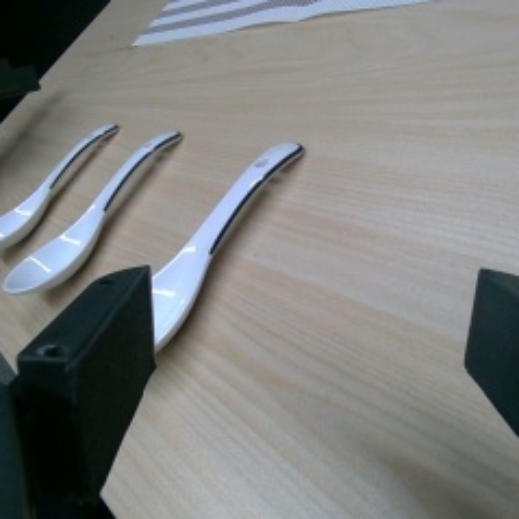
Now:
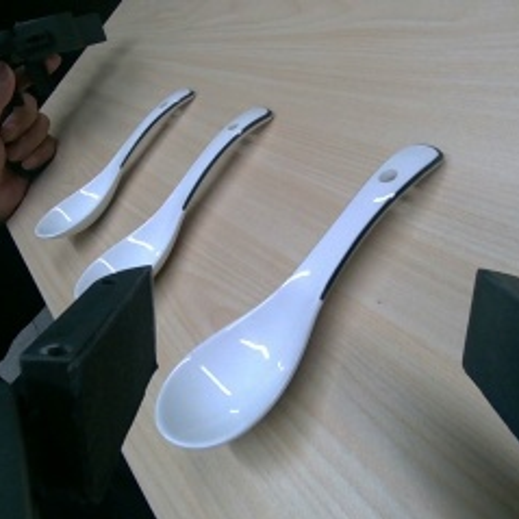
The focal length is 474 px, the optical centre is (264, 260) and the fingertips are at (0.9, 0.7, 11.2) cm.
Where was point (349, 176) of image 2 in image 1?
[236, 172]
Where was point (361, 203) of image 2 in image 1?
[240, 187]
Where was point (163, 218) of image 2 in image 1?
[88, 219]
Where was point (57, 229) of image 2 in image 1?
out of view
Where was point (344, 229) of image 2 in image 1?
[226, 206]
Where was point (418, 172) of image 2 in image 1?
[282, 160]
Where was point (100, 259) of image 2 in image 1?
[30, 258]
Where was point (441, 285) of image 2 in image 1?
[301, 235]
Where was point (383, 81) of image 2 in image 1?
[264, 104]
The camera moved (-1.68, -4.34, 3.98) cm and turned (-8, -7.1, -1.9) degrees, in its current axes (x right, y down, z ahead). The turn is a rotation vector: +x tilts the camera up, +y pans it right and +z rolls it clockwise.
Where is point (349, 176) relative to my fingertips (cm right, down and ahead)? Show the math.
Match in image 1: (236, 172)
Lens distortion: small
Corrected for the turn = (236, 172) rotated by (8, 7.1, 1.9) degrees = (299, 101)
Shift in y = 101 - 176 = -75 px
Pixels from centre = 101 - 260 = -159 px
Depth = (focal length * move down - pixels from centre * move ahead) / shift = (474 * (-4.34) - (-159) * 3.98) / (-75) = (-2057.16 - (-632.82)) / (-75) = -1424.34 / (-75) = 19.0 cm
Right of the camera = (x - centre x) * depth / focal length = (349 - 264) * 19.0 / 474 = 3.4 cm
Down from the camera = (y - centre y) * depth / focal length = (176 - 260) * 19.0 / 474 = -3.4 cm
Offset = (right, down, depth) - fingertips = (3.4, -3.4, 19.0) - (0.9, 0.7, 11.2) = (2.5, -4.1, 7.8) cm
If I closed now, would that point be between the fingertips? no
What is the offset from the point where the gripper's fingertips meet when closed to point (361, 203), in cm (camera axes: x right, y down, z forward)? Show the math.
Match in image 1: (240, 187)
Lens distortion: small
Corrected for the turn = (240, 187) rotated by (8, 7.1, 1.9) degrees = (303, 117)
Shift in y = 117 - 203 = -86 px
Pixels from centre = 117 - 260 = -143 px
Depth = (focal length * move down - pixels from centre * move ahead) / shift = (474 * (-4.34) - (-143) * 3.98) / (-86) = (-2057.16 - (-569.14)) / (-86) = -1488.02 / (-86) = 17.3 cm
Right of the camera = (x - centre x) * depth / focal length = (361 - 264) * 17.3 / 474 = 3.5 cm
Down from the camera = (y - centre y) * depth / focal length = (203 - 260) * 17.3 / 474 = -2.1 cm
Offset = (right, down, depth) - fingertips = (3.5, -2.1, 17.3) - (0.9, 0.7, 11.2) = (2.6, -2.8, 6.1) cm
If I closed now, would that point be between the fingertips? no
